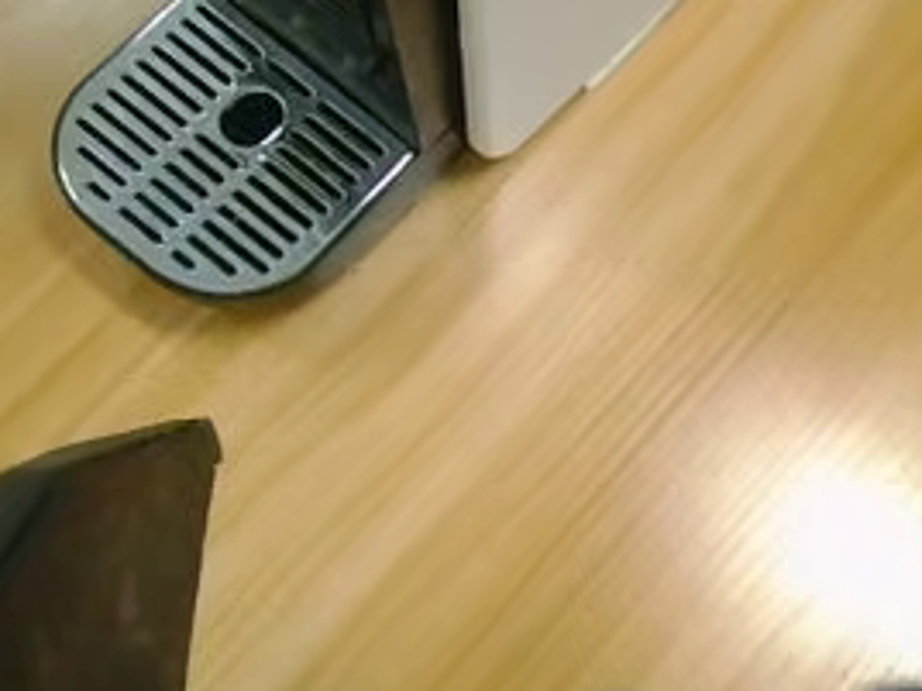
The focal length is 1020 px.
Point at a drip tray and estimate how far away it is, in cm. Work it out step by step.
Pixel: (215, 156)
Edge pixels: (101, 68), (333, 247)
Size in pixels = sqrt((333 - 101)**2 + (247 - 68)**2) = 293 px
Real size ~ 8.4 cm
Distance from the camera = focal length * real size / size in pixels = 1020 * 8.4 / 293 = 29.2 cm
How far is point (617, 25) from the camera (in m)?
0.315
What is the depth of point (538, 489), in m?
0.305
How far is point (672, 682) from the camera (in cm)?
29.7
